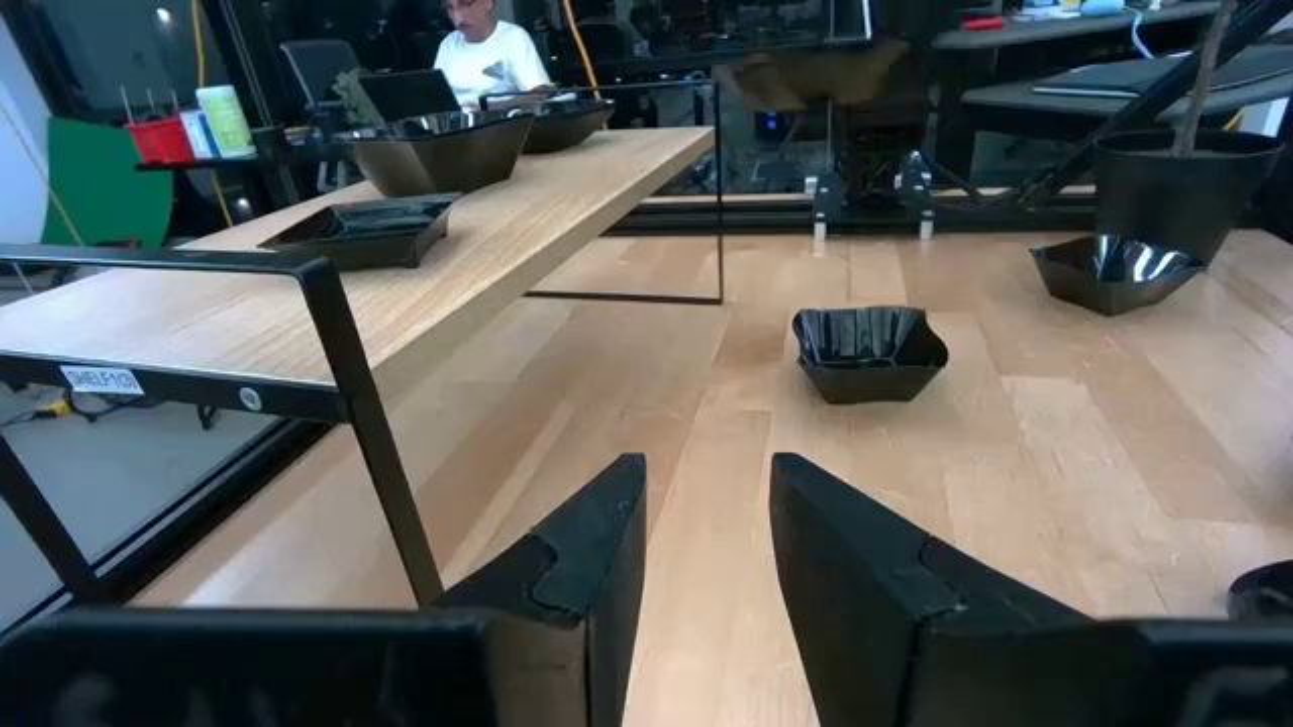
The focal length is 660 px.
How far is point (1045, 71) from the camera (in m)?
1.122
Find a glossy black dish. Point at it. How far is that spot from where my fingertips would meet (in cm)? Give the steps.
Where the fingertips would meet: pixel (713, 484), depth: about 11.0 cm
Glossy black dish: pixel (873, 352), depth: about 41.8 cm
Forward = object depth - fingertip depth = 41.8 - 11.0 = 30.8 cm
Right of the fingertips: about 13.1 cm
Down from the fingertips: about -3.0 cm
Straight-line distance = sqrt(forward^2 + right^2 + down^2) = sqrt(30.8^2 + 13.1^2 + (-3.0)^2) = 33.6 cm
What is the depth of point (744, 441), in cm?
38.1
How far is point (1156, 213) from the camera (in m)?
0.507
